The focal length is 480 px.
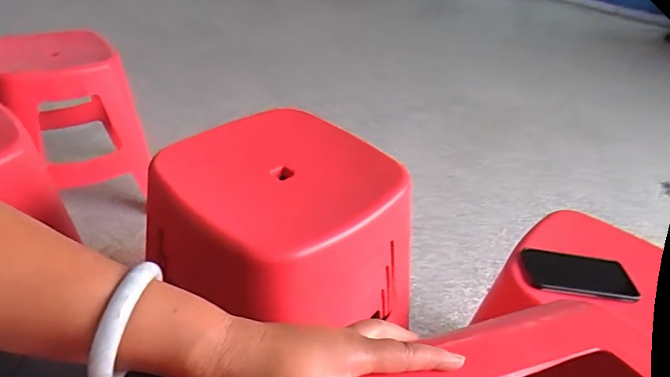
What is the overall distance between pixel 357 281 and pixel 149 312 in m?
0.343

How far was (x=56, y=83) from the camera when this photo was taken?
3.807 feet

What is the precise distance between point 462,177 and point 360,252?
1118 mm

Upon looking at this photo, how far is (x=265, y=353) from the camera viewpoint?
10.75 inches

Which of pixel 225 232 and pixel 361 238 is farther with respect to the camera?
pixel 361 238

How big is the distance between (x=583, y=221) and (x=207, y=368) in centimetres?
70.5

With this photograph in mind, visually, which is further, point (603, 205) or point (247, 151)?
point (603, 205)

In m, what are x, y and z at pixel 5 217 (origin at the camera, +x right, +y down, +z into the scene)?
(-0.190, 0.016, 0.275)

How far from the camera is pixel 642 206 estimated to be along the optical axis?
156.0 centimetres

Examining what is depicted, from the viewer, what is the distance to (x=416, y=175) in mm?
1626

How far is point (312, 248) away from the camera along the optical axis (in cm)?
51.6

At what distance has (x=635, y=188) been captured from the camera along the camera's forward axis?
1615 millimetres

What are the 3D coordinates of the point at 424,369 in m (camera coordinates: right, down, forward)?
(0.061, 0.122, 0.322)

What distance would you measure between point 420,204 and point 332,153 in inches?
35.72

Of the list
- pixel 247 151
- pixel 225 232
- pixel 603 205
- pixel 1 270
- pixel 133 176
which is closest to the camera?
pixel 1 270

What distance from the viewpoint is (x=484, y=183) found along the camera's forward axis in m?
1.586

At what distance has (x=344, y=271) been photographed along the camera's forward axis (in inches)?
22.05

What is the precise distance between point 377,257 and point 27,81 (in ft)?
3.227

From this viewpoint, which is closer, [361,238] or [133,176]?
[361,238]

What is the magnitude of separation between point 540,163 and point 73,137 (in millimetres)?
1629

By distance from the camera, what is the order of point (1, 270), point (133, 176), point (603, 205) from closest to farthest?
point (1, 270), point (133, 176), point (603, 205)

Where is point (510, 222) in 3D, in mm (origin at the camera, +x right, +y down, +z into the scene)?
(548, 106, 1489)

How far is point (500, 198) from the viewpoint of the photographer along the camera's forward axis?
1563 mm
